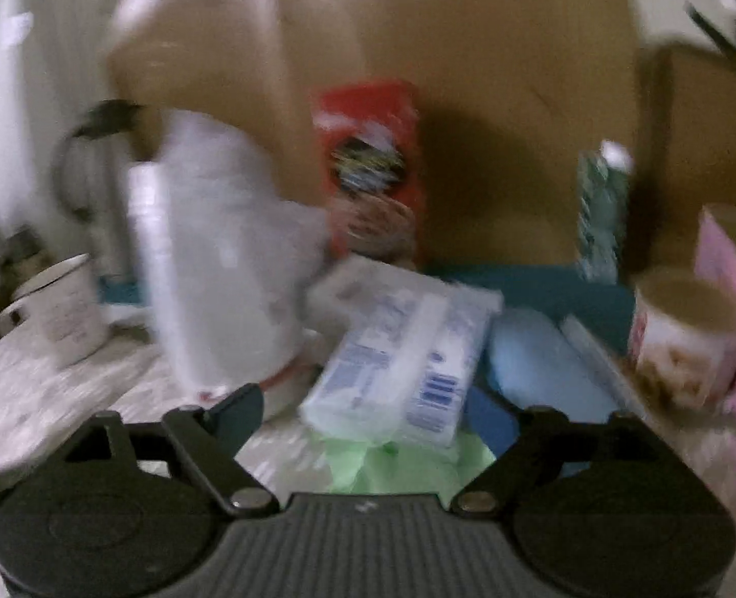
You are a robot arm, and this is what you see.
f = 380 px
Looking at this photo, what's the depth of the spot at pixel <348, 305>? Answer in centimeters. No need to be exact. It's about 23 centimeters away.
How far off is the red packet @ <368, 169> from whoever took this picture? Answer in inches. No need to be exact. About 12 inches from the camera.
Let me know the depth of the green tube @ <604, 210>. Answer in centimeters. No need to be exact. I'd say 30 centimeters.
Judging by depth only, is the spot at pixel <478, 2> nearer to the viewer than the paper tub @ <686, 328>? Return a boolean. false
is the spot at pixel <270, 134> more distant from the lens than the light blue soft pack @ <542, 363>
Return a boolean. true
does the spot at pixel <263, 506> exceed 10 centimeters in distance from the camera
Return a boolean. false
